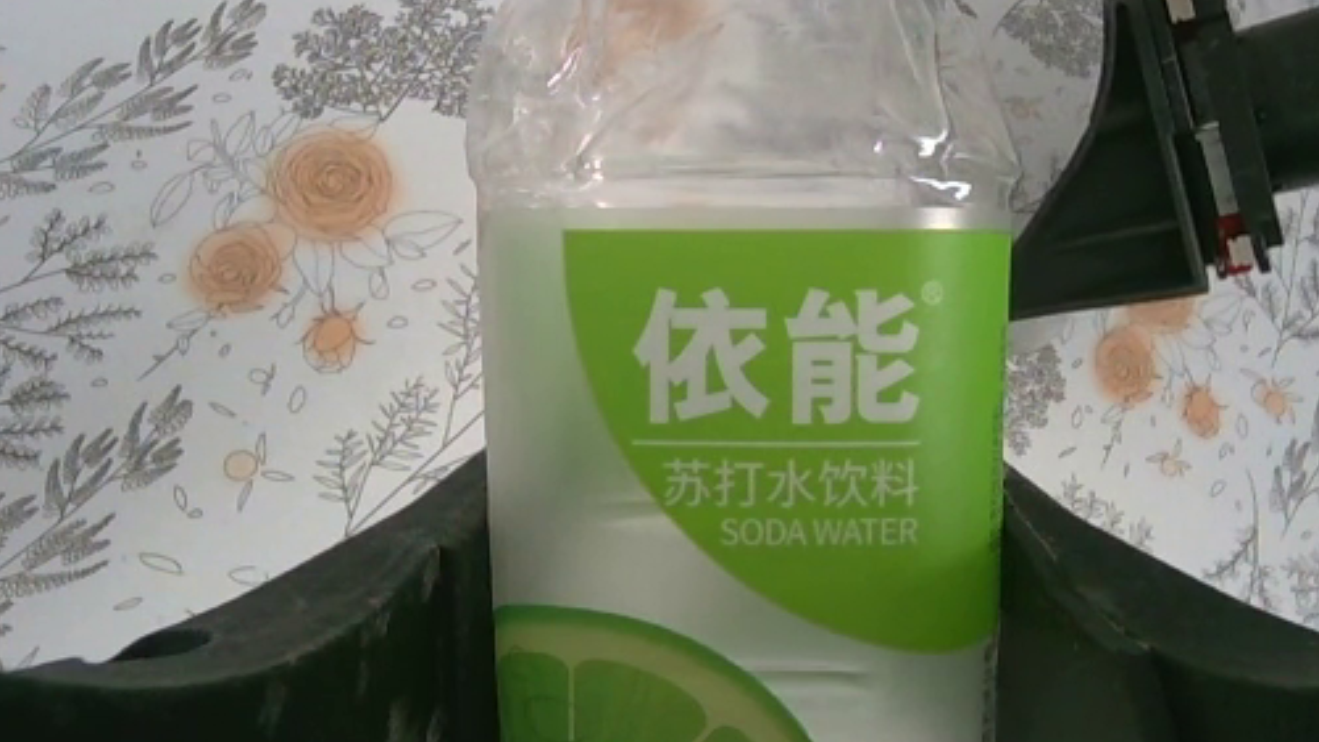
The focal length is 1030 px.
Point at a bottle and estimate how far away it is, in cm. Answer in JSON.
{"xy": [749, 167], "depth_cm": 9.5}
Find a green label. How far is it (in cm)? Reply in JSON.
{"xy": [793, 382], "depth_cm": 9.3}
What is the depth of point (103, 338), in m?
0.32
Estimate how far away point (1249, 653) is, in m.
0.07
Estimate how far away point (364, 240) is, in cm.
34.8
